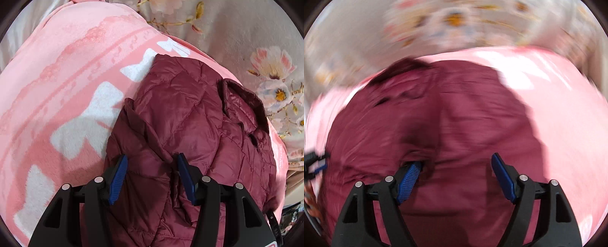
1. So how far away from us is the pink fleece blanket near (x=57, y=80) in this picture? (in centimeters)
12.9 centimetres
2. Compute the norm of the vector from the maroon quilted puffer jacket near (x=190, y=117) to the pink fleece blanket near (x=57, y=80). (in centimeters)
21.6 centimetres
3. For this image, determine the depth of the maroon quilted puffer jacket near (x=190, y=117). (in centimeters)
16.0 centimetres
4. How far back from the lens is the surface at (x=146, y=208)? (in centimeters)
9.7 centimetres
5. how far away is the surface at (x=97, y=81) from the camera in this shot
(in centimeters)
15.6 centimetres
